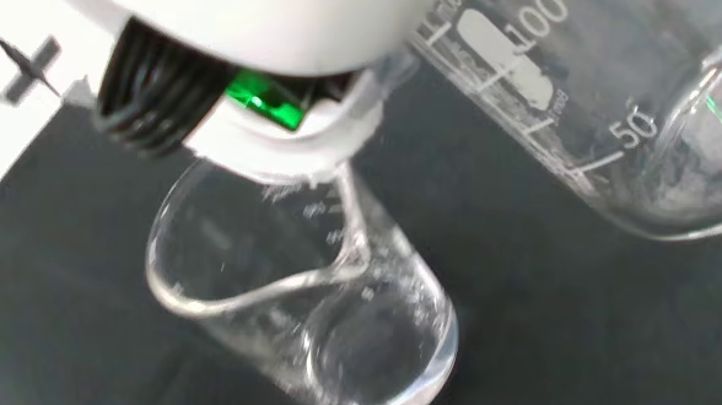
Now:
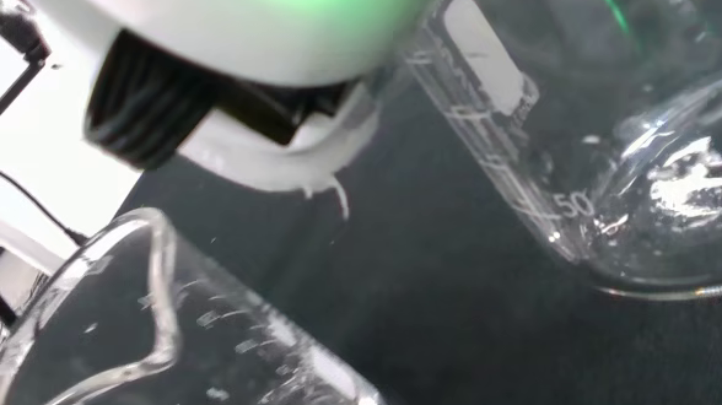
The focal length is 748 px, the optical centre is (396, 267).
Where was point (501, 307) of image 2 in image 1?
[557, 240]
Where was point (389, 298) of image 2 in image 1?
[444, 212]
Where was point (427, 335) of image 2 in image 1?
[485, 253]
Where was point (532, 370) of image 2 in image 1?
[586, 299]
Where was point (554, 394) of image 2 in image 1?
[606, 323]
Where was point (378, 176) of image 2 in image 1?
[425, 86]
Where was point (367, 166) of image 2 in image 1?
[412, 73]
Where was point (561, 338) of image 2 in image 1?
[614, 276]
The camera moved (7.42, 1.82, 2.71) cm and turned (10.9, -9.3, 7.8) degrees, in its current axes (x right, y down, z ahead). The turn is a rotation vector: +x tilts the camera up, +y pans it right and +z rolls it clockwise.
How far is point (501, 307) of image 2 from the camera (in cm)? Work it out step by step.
Match in image 1: (557, 240)
Lens distortion: small
With the camera's turn undone = (557, 240) rotated by (-10.9, 9.3, -7.8) degrees = (696, 354)
Shift in x = 696 - 501 = 195 px
Pixels from centre = 696 - 396 = 300 px
Depth = (focal length · move right - pixels from centre · move ahead) / shift = (748 · 7.42 - 300 · 2.71) / 195 = (5550.16 - 813) / 195 = 4737.16 / 195 = 24.3 cm
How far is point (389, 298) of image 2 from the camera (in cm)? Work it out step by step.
Match in image 1: (444, 212)
Lens distortion: small
With the camera's turn undone = (444, 212) rotated by (-10.9, 9.3, -7.8) degrees = (570, 340)
Shift in x = 570 - 389 = 181 px
Pixels from centre = 570 - 396 = 174 px
Depth = (focal length · move right - pixels from centre · move ahead) / shift = (748 · 7.42 - 174 · 2.71) / 181 = (5550.16 - 471.54) / 181 = 5078.62 / 181 = 28.1 cm
